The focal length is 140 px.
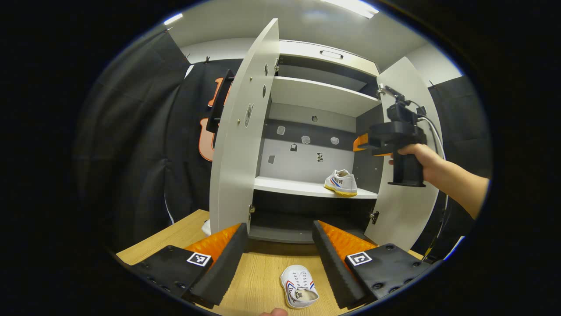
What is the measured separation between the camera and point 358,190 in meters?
0.514

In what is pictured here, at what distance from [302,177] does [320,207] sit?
0.213 meters

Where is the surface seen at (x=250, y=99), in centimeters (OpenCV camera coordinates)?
(-5.8, -13.6, 24.7)

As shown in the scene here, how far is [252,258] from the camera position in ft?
1.327

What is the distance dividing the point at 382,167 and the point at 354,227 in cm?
31.9

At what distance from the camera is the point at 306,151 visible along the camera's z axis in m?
0.702

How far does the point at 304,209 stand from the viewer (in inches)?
27.30

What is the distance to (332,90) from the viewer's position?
48.5 centimetres

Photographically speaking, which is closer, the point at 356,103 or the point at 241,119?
the point at 241,119

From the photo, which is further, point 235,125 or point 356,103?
point 356,103

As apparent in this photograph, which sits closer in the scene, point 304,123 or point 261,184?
point 261,184

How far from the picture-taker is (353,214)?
1.866 feet

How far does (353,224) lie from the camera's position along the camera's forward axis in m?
0.530

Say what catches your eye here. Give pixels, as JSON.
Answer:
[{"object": "wooden table", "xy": [258, 271]}]

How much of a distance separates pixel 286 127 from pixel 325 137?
213mm

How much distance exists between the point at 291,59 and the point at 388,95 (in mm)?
467

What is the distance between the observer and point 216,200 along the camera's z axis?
0.565ft

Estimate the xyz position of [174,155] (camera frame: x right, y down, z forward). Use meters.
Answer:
(-0.731, -0.039, 0.771)
